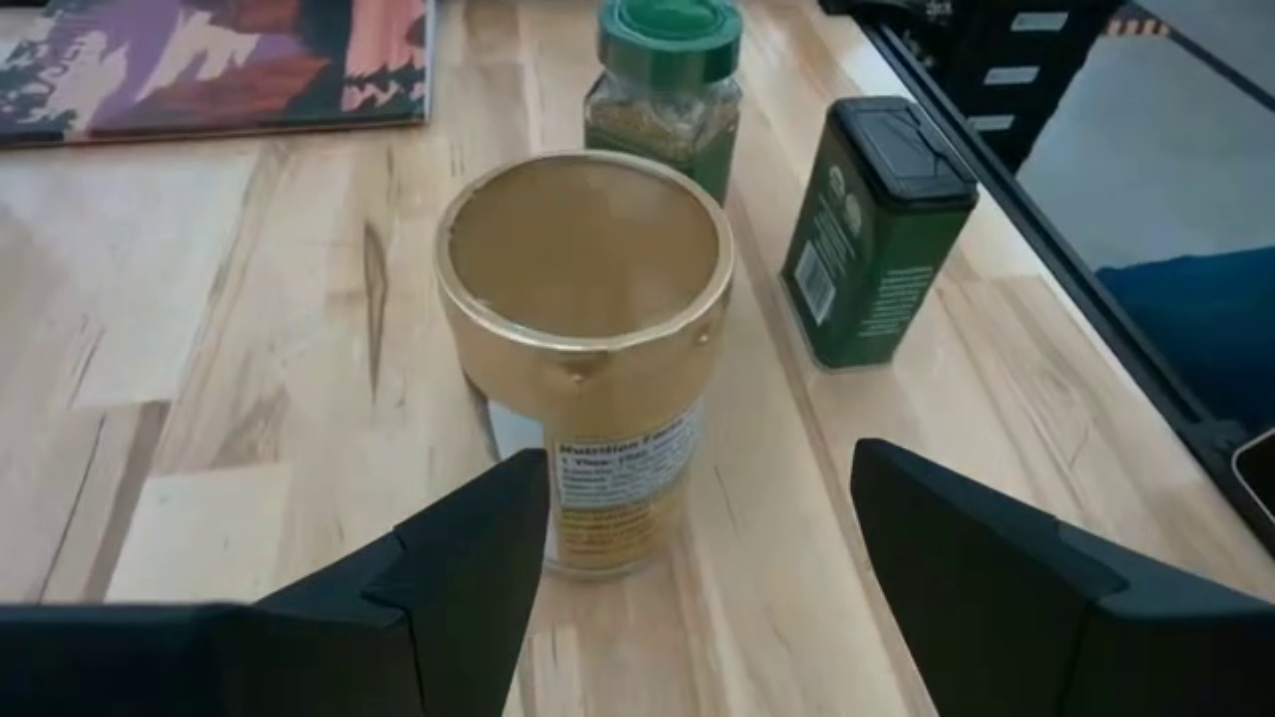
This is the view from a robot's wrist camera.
Query: Which way must the green-lidded jar at (668, 80) move to reach the dark green tin at (875, 228), left or right?
Result: Right
Query: Which way does the green-lidded jar at (668, 80) have to go in the picture to reach the dark green tin at (875, 228)? Up or down?
Result: Down
